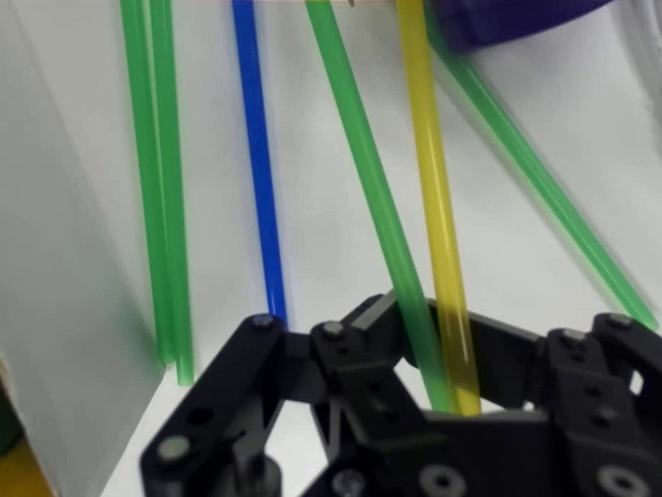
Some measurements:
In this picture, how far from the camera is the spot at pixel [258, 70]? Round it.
Depth: 7 inches.

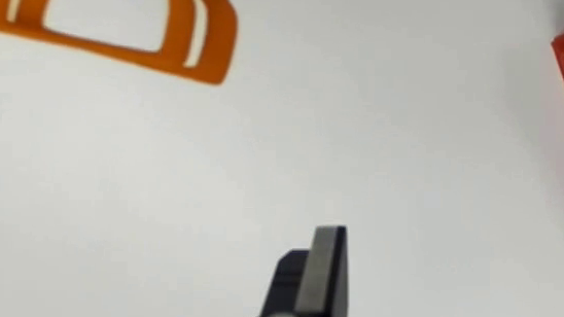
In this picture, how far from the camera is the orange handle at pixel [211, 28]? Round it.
Depth: 5 inches.

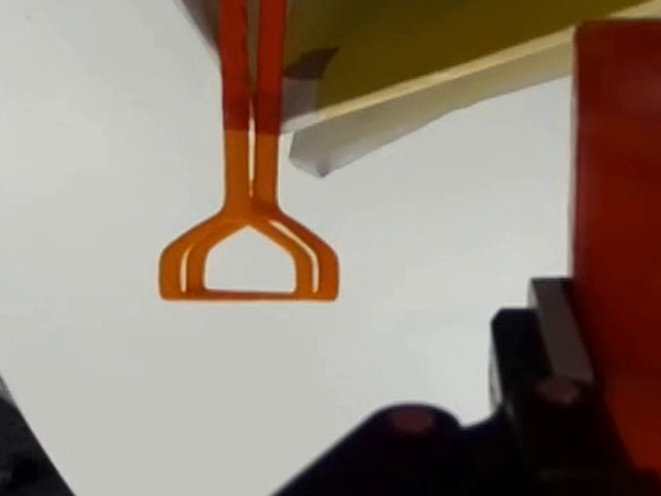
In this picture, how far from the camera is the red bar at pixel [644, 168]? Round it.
Depth: 6 inches.

